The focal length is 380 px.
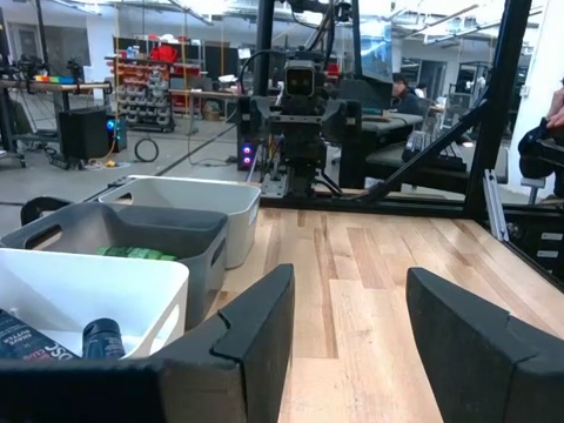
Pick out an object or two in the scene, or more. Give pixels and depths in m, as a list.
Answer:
- sachets (8, 333): 0.336 m
- table (378, 282): 0.496 m

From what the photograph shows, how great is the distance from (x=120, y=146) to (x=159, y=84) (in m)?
0.766

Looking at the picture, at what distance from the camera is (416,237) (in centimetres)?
62.4

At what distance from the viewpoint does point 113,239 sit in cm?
51.4

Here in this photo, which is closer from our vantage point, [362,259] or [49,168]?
[362,259]

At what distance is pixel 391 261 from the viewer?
0.547 meters

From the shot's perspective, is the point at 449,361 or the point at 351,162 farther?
the point at 351,162

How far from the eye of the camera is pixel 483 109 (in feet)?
2.269

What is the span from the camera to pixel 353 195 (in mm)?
786

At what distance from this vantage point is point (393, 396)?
319mm

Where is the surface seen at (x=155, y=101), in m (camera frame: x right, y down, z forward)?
(-1.310, -1.151, 4.118)

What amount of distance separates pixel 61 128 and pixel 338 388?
3962 millimetres

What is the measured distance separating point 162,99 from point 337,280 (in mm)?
4062

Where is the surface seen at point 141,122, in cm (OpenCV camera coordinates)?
(-147.0, -93.7, 416.4)

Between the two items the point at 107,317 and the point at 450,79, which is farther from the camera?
the point at 450,79

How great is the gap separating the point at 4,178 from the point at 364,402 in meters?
3.755

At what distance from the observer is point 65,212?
46.9 centimetres

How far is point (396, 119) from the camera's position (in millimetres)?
1148
